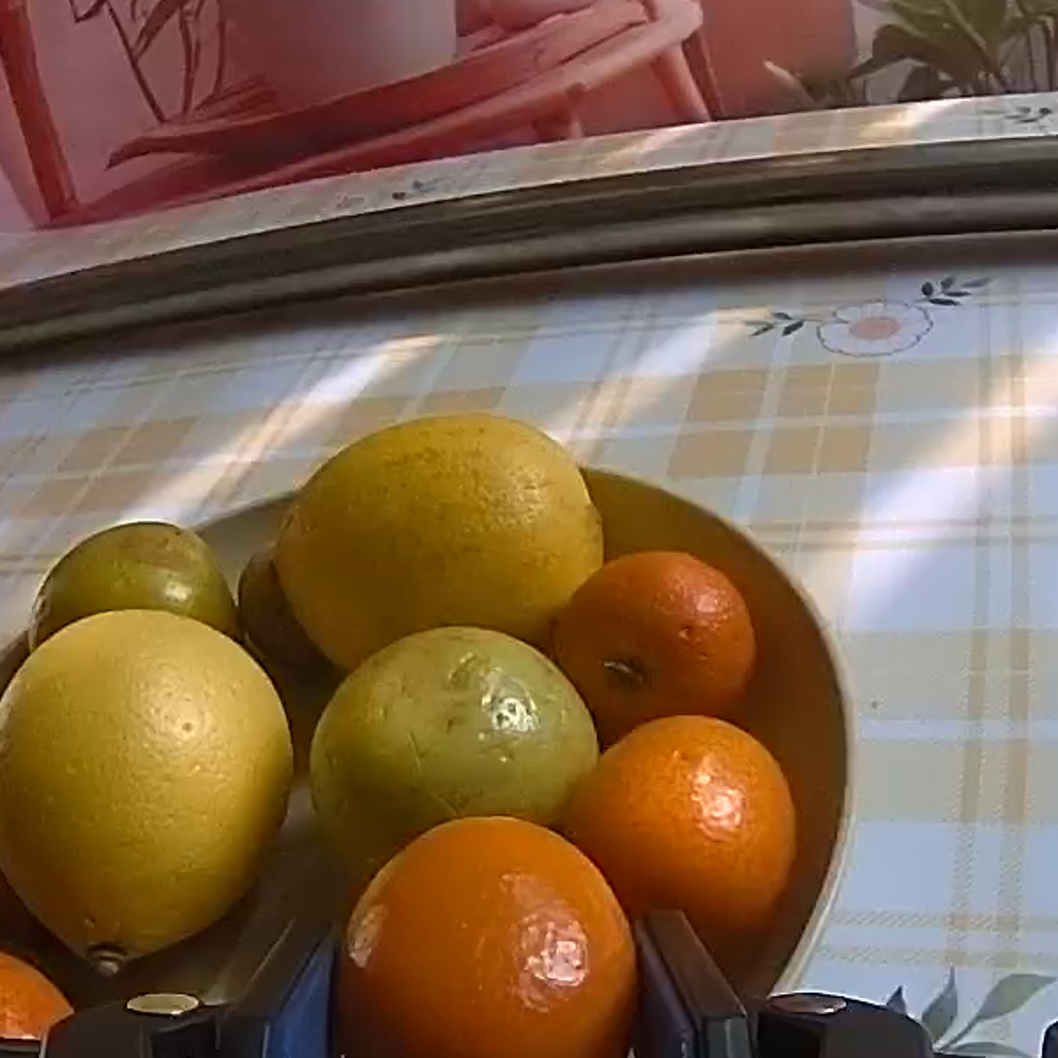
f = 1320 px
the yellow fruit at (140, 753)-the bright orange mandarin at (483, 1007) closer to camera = The bright orange mandarin.
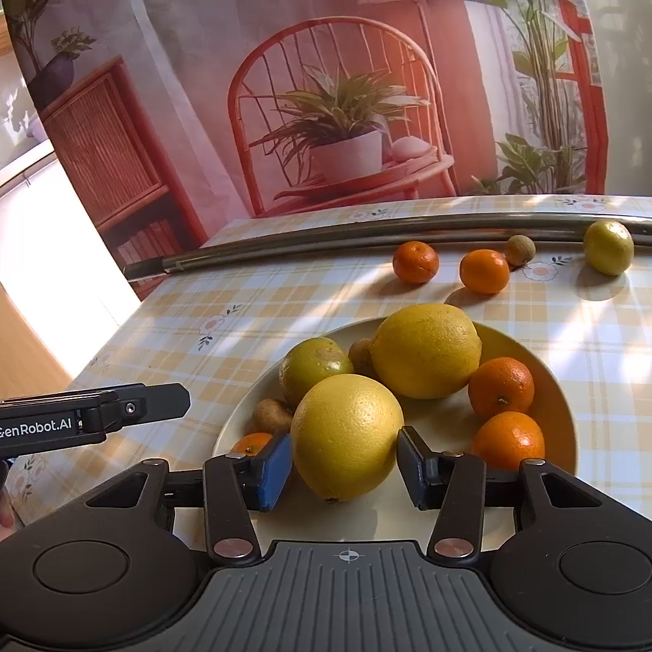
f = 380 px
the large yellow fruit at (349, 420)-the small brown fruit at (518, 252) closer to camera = The large yellow fruit.
